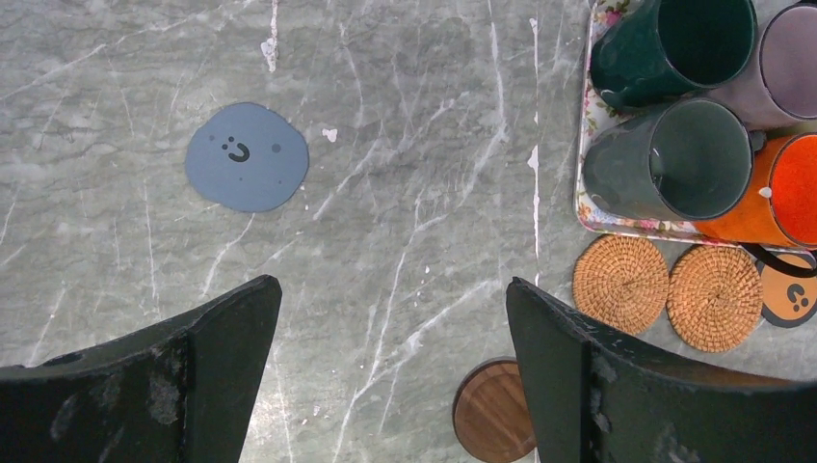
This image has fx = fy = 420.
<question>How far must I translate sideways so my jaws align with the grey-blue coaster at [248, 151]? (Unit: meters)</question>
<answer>0.119 meters to the left</answer>
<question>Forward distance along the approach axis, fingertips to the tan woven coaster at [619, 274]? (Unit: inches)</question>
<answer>5.3 inches</answer>
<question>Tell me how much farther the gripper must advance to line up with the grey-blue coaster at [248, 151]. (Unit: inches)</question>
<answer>6.7 inches</answer>
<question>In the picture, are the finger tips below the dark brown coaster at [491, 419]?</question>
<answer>no</answer>
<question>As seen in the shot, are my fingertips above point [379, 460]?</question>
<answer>yes</answer>
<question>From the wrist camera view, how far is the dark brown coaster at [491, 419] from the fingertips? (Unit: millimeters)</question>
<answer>266 millimeters</answer>
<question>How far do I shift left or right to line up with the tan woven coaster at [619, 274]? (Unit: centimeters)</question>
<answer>20.1 centimeters to the right</answer>
